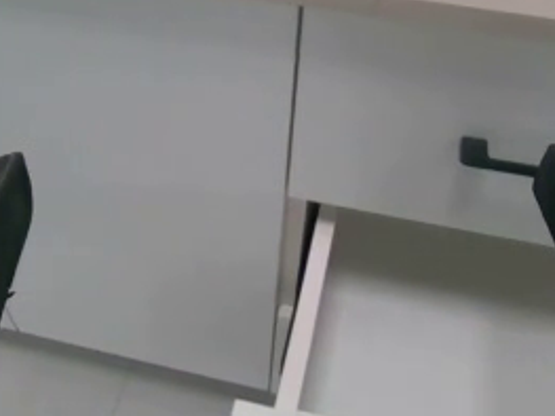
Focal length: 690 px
Does the spot at 461,343 appear closer to the camera than the spot at 511,125 in this picture? Answer yes or no.
no
How far is the spot at 511,98 located from the spot at 511,125?
1.0 inches
Is the spot at 161,345 set back farther from the camera than the spot at 359,311? Answer yes or no.
yes
What's the distance from my viewpoint to the spot at 494,324?
28.8 inches
What is the depth value of the spot at 511,98?
18.1 inches
